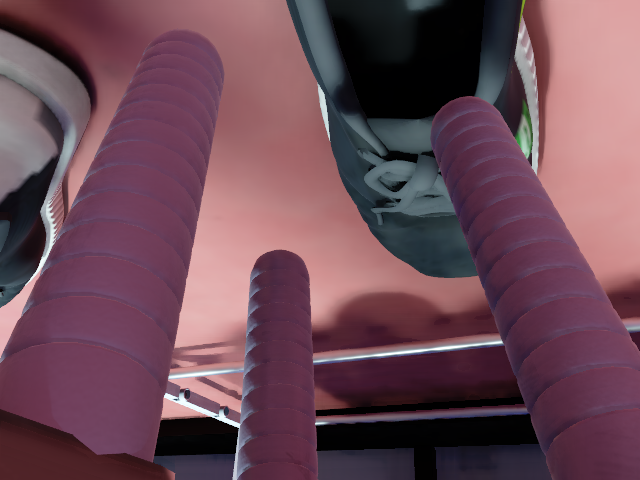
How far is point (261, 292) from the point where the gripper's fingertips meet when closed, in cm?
3.8

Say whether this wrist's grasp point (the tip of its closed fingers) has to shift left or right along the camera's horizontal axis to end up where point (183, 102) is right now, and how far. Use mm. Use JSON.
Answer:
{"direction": "left", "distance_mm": 20}

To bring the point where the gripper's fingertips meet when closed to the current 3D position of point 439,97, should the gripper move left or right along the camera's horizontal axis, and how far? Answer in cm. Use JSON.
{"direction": "right", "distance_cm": 5.8}

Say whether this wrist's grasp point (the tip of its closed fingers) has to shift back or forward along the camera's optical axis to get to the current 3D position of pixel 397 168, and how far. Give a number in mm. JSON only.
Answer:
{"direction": "forward", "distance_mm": 65}

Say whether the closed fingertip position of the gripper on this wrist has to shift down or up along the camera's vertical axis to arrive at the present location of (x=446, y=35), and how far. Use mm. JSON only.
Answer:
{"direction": "up", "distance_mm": 62}

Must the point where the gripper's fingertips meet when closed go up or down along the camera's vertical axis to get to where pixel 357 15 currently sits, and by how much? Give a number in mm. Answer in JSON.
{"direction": "up", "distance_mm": 67}

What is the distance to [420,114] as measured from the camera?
26.9 cm

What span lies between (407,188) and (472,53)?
67 mm

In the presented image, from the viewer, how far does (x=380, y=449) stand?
40.19 inches

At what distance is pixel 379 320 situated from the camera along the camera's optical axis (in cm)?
54.7

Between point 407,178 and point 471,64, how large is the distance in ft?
0.214

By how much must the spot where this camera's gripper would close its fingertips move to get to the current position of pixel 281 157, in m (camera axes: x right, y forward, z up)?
(-0.021, 0.198, 0.029)

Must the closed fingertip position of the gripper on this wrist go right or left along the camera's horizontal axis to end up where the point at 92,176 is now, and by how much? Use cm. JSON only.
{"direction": "left", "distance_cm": 2.8}

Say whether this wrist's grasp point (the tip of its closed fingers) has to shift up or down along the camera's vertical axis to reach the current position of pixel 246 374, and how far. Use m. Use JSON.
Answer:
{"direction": "down", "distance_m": 0.053}

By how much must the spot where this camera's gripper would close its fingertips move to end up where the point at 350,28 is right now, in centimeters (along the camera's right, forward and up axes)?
(1.5, 8.4, 6.4)

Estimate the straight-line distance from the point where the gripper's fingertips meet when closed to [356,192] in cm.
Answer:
14.3

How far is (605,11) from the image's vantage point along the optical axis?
0.787 ft

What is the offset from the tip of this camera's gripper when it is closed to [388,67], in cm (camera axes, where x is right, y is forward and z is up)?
(3.2, 10.2, 5.4)

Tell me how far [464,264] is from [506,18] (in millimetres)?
194

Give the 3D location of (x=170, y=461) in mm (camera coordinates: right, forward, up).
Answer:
(-329, 1208, -487)
